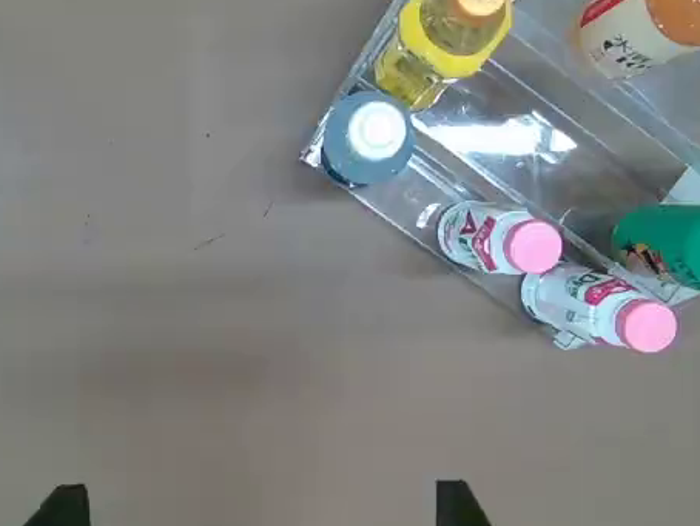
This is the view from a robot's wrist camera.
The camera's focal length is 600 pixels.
Find the distance between the tray near (532, 136) and the camera. Round it. Answer in a sentence.
In camera coordinates, the tray near (532, 136) has a depth of 58 cm.
What is the Euclidean distance between the tray near (532, 136) and the spot at pixel (424, 492)? Round it. Answer in a sentence.
The spot at pixel (424, 492) lies at a distance from the tray near (532, 136) of about 40 cm.
Calculate the distance from the spot at pixel (326, 338) to the spot at pixel (218, 313). Round it. Answer in a sentence.
In the real scene, the spot at pixel (326, 338) and the spot at pixel (218, 313) are separated by 12 cm, point to point.
please estimate depth for the spot at pixel (326, 338)
Round it. Answer in a sentence.
Measured from the camera, the spot at pixel (326, 338) is 66 cm away.
how far apart the spot at pixel (538, 377) and the spot at pixel (88, 122)
Round it. Answer in a sentence.
The spot at pixel (538, 377) and the spot at pixel (88, 122) sit about 56 cm from each other.
